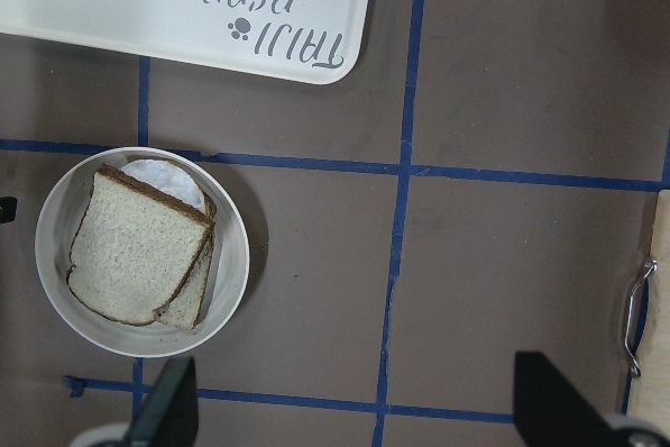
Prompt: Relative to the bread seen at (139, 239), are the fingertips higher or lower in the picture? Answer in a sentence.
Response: The fingertips are lower in the picture.

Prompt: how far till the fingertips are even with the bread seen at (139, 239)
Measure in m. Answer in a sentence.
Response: The axial distance from the jaws to the bread seen at (139, 239) is 0.297 m.

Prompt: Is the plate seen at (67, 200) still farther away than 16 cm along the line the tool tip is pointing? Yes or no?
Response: yes

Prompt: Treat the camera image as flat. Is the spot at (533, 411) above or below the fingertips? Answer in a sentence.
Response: In the camera image, the spot at (533, 411) is below the fingertips.

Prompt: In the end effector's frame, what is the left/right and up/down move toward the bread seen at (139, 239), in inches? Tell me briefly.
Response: It's 6.5 in to the left and 1.2 in down.

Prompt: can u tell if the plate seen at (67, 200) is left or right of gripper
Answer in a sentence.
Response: The plate seen at (67, 200) is positioned to the gripper's left.

